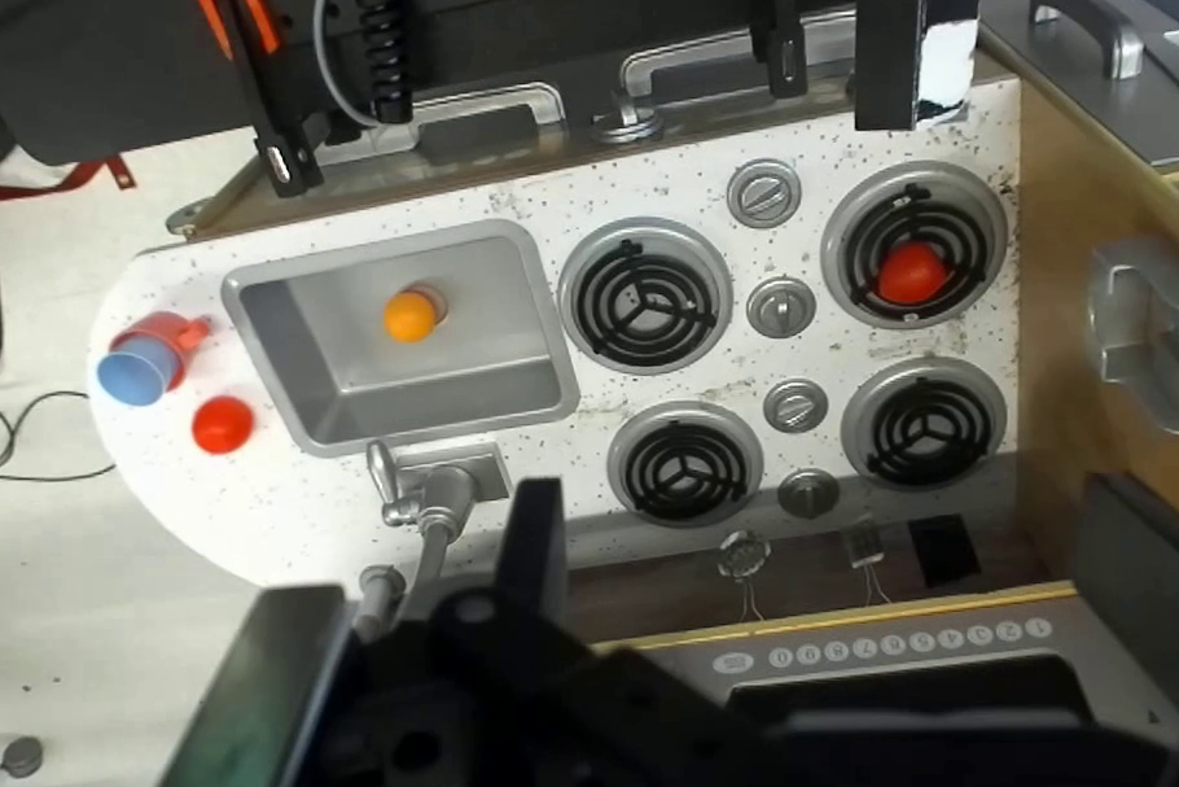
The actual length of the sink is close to 25 cm.
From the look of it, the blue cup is 70 cm from the camera.
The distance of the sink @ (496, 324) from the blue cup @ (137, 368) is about 27 cm.
